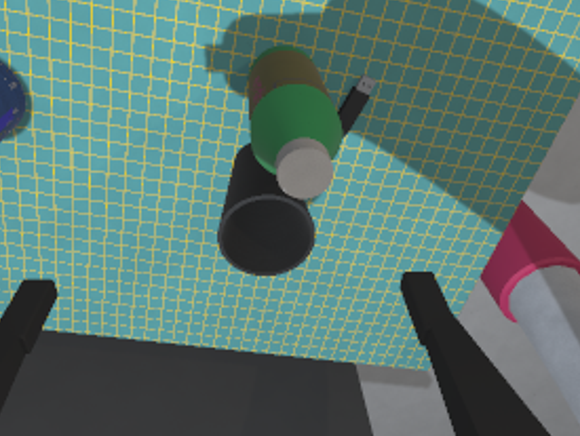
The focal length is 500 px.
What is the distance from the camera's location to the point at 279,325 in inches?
21.33

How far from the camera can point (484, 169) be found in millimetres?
461

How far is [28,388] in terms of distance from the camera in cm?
67.9

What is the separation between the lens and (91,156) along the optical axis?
0.419m

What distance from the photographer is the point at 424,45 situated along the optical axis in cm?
39.7

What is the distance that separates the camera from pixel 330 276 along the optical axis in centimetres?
51.2
